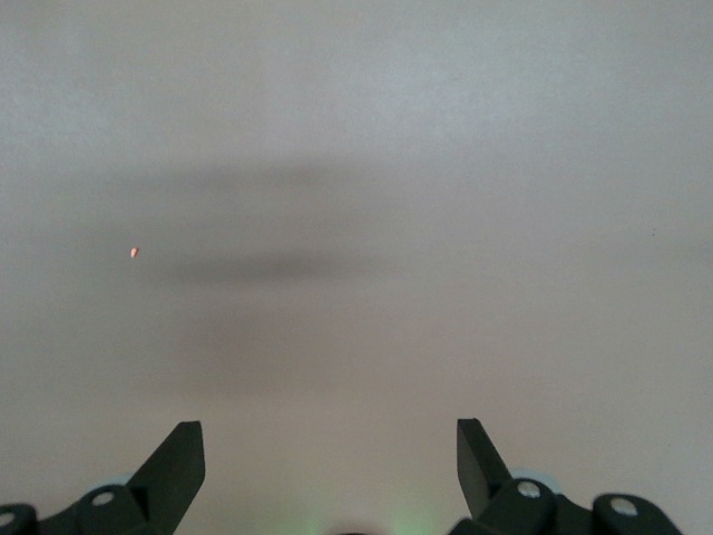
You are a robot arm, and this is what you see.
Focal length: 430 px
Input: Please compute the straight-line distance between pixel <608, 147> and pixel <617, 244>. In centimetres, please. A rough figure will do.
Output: As the crow flies, pixel <608, 147> to pixel <617, 244> is 12 cm.
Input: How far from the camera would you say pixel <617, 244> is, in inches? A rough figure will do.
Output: The camera is separated from pixel <617, 244> by 21 in.
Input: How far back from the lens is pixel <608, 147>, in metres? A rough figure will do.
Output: Pixel <608, 147> is at a depth of 0.50 m.
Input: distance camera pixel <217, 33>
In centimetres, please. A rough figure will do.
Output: Pixel <217, 33> is at a depth of 47 cm.
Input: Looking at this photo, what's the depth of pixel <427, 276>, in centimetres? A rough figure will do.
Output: From the lens, pixel <427, 276> is about 55 cm away.
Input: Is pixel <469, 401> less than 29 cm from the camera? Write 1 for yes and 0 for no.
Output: 0
